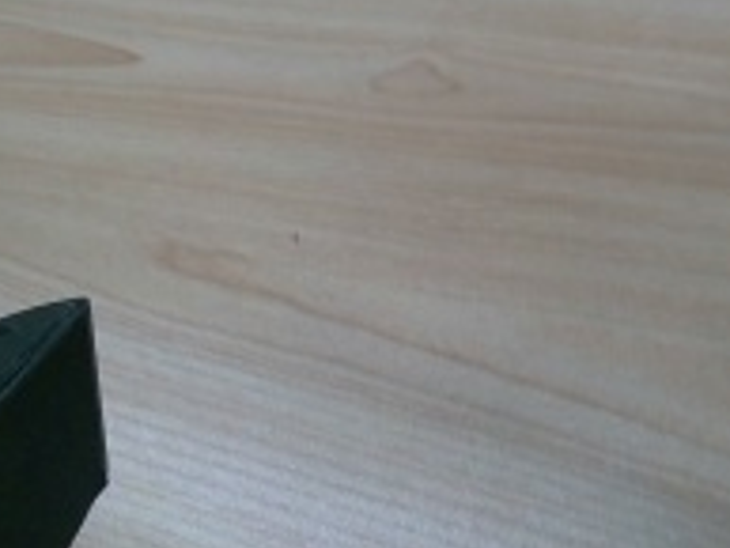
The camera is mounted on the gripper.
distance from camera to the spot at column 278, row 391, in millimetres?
152 mm
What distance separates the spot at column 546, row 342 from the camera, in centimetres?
14.8 cm
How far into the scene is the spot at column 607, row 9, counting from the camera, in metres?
0.191 m
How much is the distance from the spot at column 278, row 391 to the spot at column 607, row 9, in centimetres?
11.7 cm
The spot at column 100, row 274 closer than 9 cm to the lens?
nope
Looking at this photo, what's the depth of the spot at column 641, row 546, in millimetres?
126 mm
